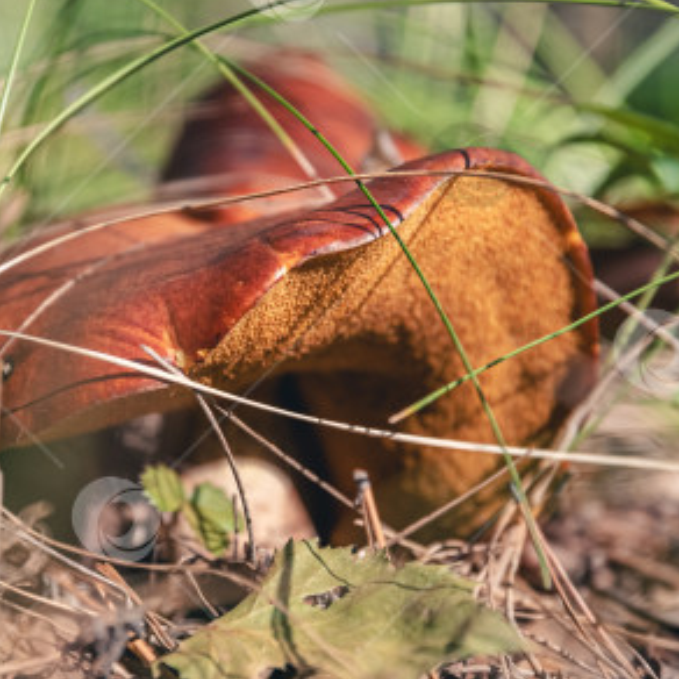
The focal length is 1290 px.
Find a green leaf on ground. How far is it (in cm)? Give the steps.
Pixel: (340, 631)
Edge pixels: (163, 659), (503, 617)
Size in the image = √((503 − 163)² + (659 − 617)²) = 343 px
Real size ≈ 4.4 cm
Distance from the camera = focal length × real size / size in the image = 1290 × 4.4 / 343 = 16.5 cm
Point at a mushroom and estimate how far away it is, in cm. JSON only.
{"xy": [296, 303], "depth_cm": 17.5}
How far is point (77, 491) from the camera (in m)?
0.21
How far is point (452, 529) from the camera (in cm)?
21.8
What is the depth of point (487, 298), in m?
0.20
